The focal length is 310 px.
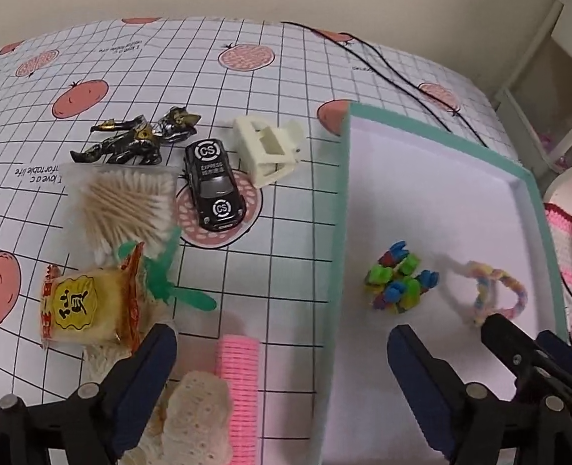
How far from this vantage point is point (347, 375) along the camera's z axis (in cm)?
16.9

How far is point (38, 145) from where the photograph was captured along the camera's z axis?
21.6 cm

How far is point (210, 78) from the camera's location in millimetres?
286

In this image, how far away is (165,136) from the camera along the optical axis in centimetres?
21.1

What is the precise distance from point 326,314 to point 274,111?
0.617 ft

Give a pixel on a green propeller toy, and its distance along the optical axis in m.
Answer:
[168, 287], 0.163 m

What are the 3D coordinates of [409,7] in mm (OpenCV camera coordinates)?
(200, -365, 366)

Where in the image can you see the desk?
(7, 153)

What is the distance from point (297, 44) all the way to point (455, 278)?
0.334 meters

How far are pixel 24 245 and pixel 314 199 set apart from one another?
23.1 centimetres

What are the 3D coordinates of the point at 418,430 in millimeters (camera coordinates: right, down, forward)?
(88, 127, 156)

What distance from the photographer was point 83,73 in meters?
0.273

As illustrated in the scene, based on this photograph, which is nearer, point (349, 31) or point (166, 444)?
point (166, 444)

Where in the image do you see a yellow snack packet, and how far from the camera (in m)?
(87, 308), 0.119 m

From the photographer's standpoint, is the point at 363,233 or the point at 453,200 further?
the point at 453,200

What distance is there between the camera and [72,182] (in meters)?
0.162

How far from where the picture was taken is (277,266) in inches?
7.82

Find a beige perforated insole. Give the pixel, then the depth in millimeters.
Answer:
(187,448), 87 millimeters

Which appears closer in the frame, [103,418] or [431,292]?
[103,418]

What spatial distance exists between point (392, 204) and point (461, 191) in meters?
0.089

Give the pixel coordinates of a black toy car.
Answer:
(214, 185)

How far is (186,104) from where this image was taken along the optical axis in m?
0.261

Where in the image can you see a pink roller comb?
(238, 413)
